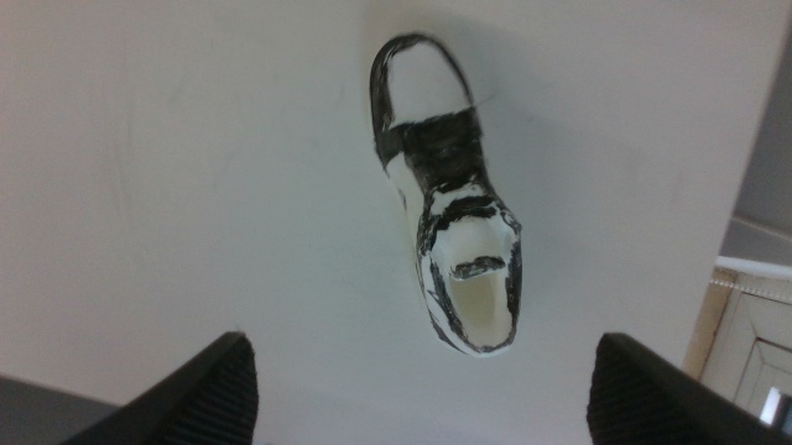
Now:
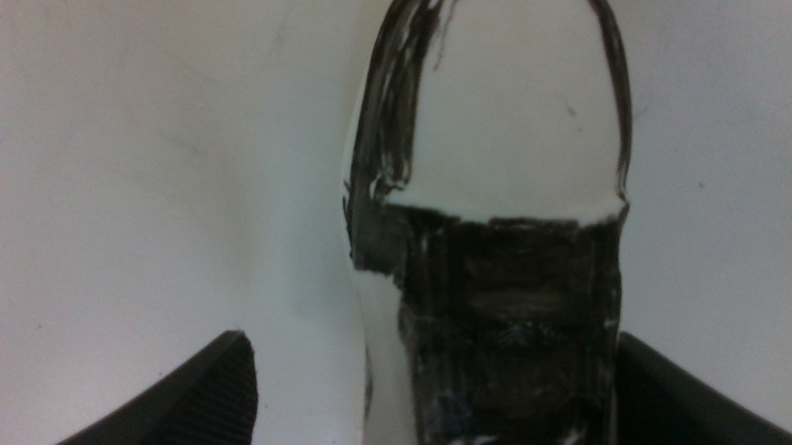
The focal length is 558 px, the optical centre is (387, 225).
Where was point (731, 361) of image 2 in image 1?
[585, 221]
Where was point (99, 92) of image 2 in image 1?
[276, 140]
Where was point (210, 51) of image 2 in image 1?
[320, 116]
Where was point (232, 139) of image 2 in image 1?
[333, 151]
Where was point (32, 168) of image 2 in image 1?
[250, 177]
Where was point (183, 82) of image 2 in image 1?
[310, 130]
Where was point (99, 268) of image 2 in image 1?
[281, 218]
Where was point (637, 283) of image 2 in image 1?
[527, 188]
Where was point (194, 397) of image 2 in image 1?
on the gripper
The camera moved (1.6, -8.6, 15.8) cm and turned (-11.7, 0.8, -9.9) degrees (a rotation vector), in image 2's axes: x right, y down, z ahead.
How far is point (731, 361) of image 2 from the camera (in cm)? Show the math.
In image 1: (585, 221)
Lens distortion: small
Corrected for the turn = (585, 221) rotated by (11.7, -0.8, 9.9) degrees = (587, 140)
Parallax in y = 140 - 361 = -221 px
Pixels from centre = 140 - 225 = -85 px
Depth = (focal length · move down - pixels from centre · move ahead) / parallax = (558 · (-8.6) - (-85) · 15.8) / (-221) = (-4798.8 - (-1343)) / (-221) = -3455.8 / (-221) = 15.6 cm
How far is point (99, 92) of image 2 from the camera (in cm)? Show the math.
In image 1: (276, 140)
Lens distortion: small
Corrected for the turn = (276, 140) rotated by (11.7, -0.8, 9.9) degrees = (289, -2)
Parallax in x = 289 - 99 = 190 px
Pixels from centre = 289 - 387 = -98 px
Depth = (focal length · move right - pixels from centre · move ahead) / parallax = (558 · 1.6 - (-98) · 15.8) / 190 = (892.8 - (-1548.4)) / 190 = 2441.2 / 190 = 12.8 cm
